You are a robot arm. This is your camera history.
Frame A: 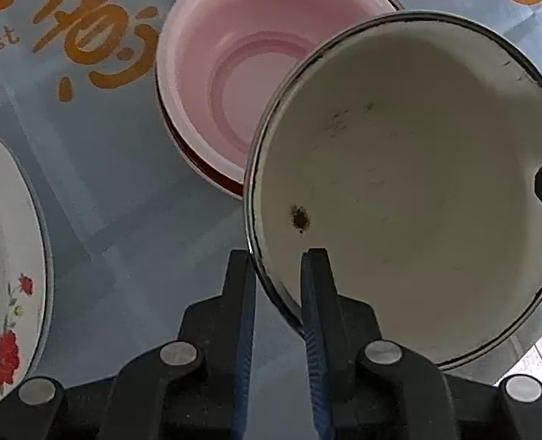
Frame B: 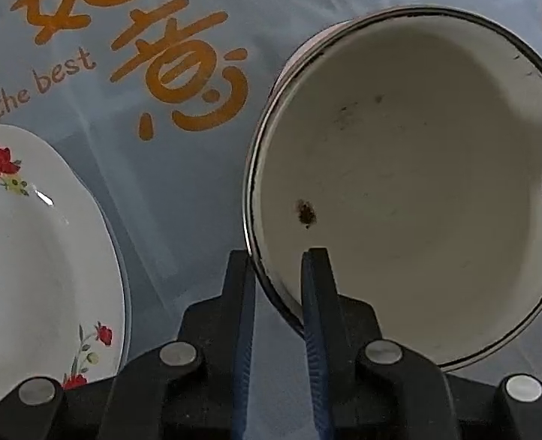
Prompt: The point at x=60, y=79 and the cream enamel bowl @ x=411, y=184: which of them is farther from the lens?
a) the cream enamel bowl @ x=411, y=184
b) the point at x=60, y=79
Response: b

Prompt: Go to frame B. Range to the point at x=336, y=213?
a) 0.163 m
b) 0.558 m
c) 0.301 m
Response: a

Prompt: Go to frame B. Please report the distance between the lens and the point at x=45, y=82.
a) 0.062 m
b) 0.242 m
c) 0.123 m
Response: b

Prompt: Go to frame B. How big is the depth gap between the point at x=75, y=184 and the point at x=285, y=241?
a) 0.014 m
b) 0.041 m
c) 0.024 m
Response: b

